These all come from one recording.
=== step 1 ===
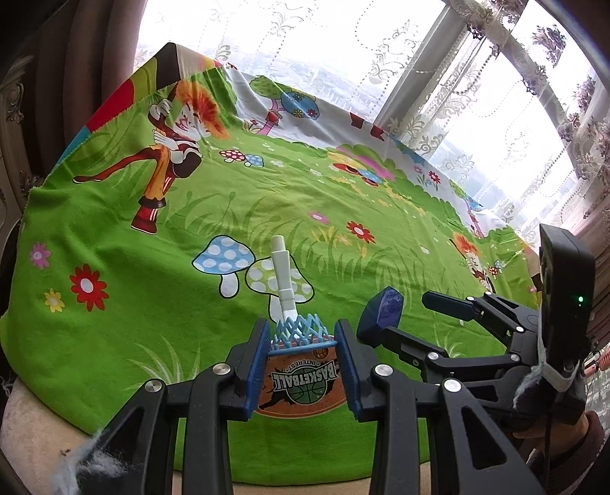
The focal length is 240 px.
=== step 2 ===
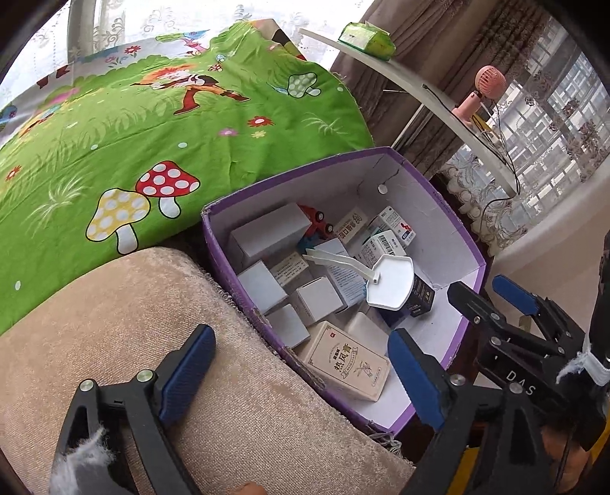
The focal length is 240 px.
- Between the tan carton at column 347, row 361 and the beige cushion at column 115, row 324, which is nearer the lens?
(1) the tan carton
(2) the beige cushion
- (2)
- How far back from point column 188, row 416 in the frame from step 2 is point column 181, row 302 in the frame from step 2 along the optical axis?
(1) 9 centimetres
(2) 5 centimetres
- (2)
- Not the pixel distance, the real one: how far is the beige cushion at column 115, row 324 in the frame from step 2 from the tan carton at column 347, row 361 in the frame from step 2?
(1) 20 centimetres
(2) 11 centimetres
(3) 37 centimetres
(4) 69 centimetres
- (1)
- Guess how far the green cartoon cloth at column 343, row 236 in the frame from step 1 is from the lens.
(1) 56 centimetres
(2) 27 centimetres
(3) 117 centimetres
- (2)
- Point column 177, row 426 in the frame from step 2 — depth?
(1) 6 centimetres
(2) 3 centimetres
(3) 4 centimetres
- (1)
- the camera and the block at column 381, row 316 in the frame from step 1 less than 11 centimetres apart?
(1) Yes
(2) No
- (2)
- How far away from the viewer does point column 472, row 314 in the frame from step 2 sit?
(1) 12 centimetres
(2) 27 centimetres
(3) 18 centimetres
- (1)
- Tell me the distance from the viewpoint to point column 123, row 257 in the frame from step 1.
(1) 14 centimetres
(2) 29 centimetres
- (1)
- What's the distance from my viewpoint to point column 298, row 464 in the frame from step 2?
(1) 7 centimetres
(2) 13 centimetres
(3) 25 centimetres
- (1)
